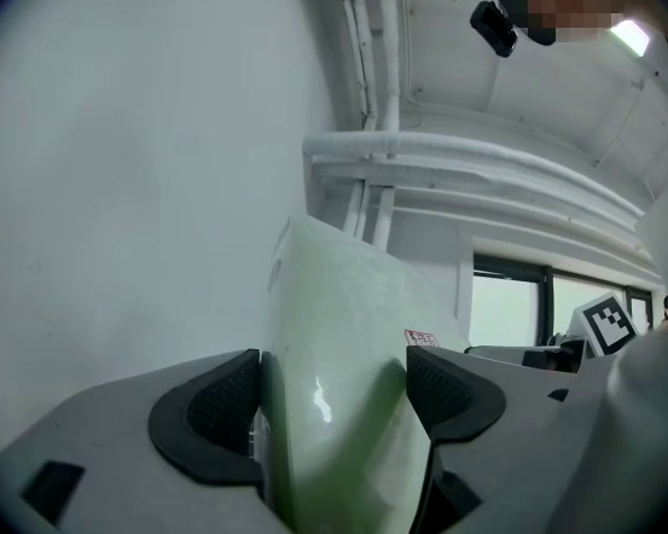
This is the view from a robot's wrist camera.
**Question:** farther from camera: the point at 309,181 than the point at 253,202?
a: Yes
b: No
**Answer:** a

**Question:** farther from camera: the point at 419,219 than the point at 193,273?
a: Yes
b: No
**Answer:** a

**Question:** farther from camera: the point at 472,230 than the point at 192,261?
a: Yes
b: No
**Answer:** a

